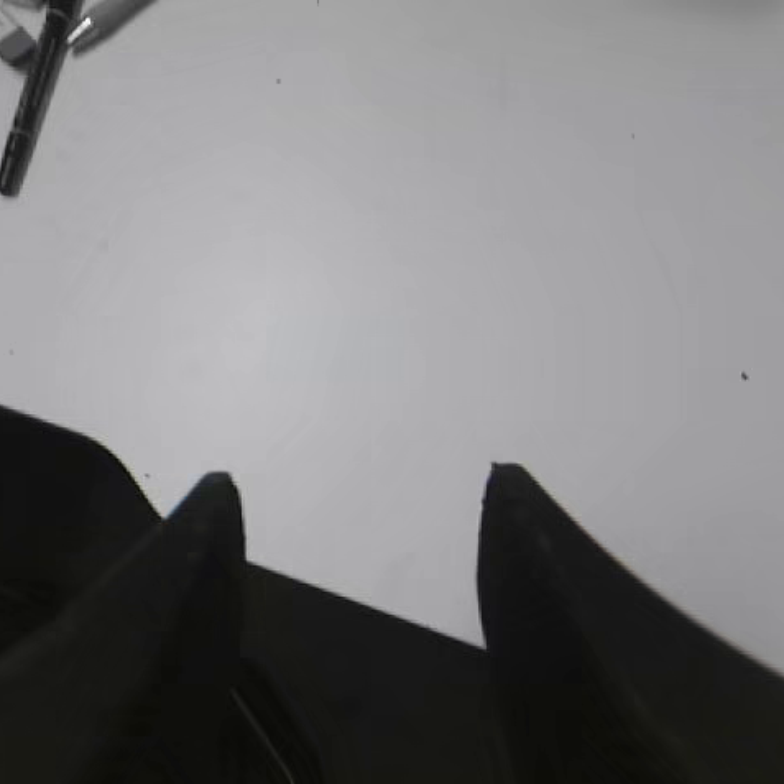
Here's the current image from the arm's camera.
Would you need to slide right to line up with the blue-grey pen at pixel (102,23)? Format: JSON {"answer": false}
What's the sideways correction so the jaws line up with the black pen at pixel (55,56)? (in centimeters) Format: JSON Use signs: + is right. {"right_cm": -13.6}
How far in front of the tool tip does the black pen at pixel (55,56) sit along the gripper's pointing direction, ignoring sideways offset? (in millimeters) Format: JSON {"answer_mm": 298}
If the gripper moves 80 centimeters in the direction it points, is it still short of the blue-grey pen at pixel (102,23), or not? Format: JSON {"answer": false}
